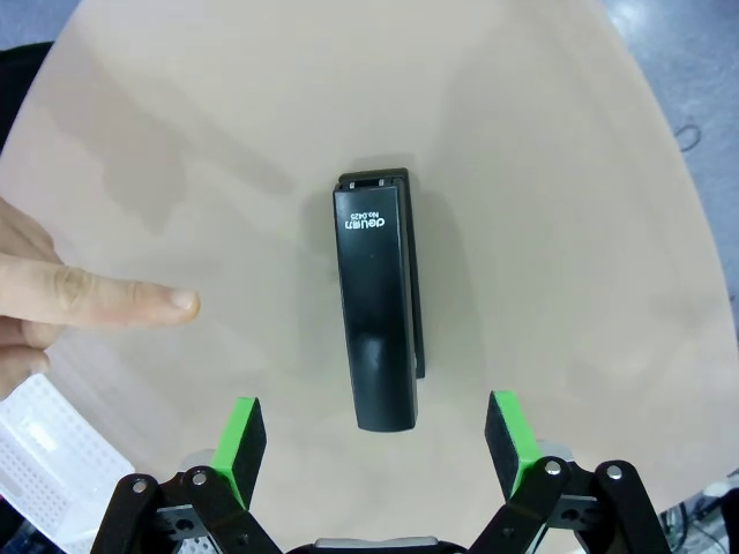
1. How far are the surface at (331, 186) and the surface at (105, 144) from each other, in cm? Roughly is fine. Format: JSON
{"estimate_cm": 14}
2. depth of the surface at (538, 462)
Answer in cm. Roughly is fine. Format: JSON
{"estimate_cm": 10}
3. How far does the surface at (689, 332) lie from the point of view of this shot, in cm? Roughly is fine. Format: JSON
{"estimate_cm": 20}
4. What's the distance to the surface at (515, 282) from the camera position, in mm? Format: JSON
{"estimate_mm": 209}
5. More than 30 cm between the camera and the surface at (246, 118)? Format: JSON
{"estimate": false}
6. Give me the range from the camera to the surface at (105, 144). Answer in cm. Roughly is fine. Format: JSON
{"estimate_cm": 21}
